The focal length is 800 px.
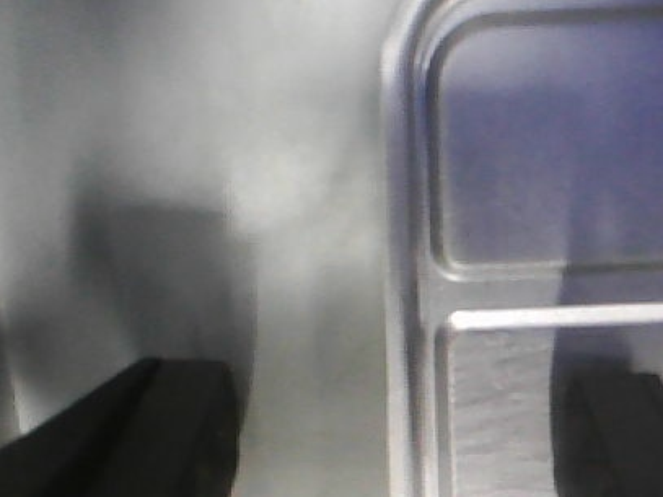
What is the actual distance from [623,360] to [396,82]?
5.2 centimetres

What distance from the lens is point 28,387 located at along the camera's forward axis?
126 millimetres

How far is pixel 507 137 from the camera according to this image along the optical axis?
0.110 metres

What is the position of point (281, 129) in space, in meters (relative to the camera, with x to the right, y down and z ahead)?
(-0.007, -0.016, 0.111)

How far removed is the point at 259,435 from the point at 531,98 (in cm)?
6.4

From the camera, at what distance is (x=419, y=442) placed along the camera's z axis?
12.1 cm

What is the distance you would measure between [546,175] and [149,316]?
6.2cm

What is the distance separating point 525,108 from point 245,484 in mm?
71

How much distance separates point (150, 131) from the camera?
0.367 feet

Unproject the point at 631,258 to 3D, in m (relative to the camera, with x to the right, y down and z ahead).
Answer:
(0.044, 0.001, 0.115)

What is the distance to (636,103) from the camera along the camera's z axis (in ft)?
0.351

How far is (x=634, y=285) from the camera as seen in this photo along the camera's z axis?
0.378 ft

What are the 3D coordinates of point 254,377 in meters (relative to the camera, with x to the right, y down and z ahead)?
(-0.011, 0.019, 0.122)

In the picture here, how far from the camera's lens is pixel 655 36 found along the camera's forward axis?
0.105 m

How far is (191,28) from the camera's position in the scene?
0.107 meters

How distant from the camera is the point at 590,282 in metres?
0.116

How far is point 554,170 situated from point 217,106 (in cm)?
4.7

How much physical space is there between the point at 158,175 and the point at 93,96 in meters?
0.013

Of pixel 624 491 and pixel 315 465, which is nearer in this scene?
pixel 624 491

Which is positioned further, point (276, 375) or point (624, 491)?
point (276, 375)
